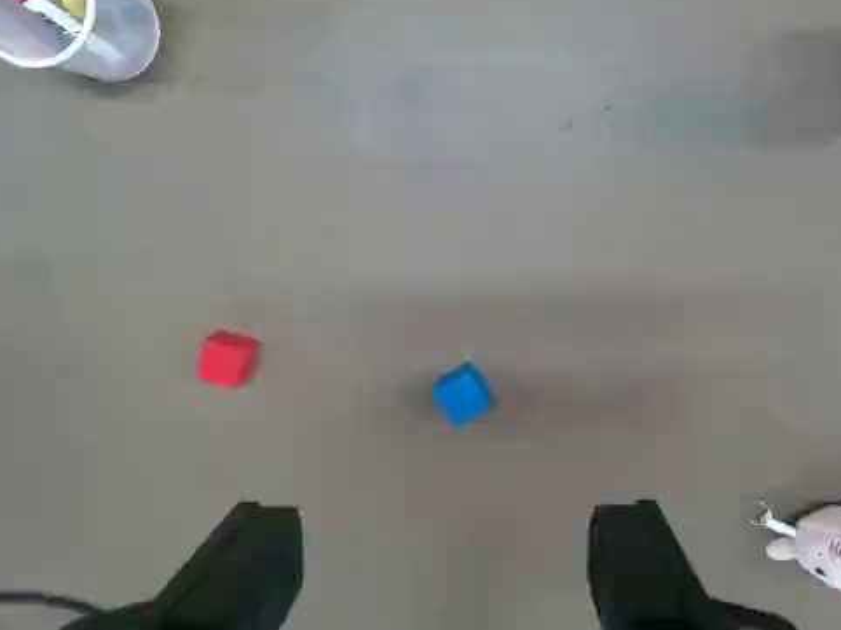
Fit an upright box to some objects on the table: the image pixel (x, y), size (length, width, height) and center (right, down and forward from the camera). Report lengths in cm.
- red cube: [229, 360]; [3.8, 3.8, 4.4]; [-15.7, 3.5, 58.9] cm
- blue cube: [463, 395]; [4.3, 4.3, 3.8]; [3.7, 6.4, 57.6] cm

